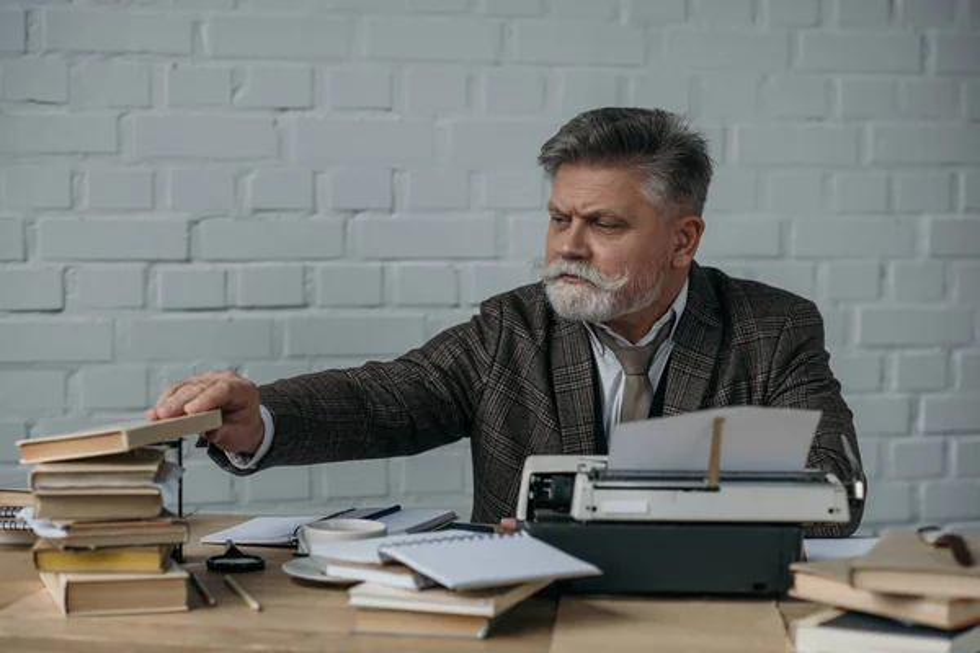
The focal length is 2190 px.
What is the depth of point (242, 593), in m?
2.33
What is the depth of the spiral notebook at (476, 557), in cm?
224.0
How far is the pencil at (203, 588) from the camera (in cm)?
234.0
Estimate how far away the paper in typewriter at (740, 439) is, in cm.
230.0
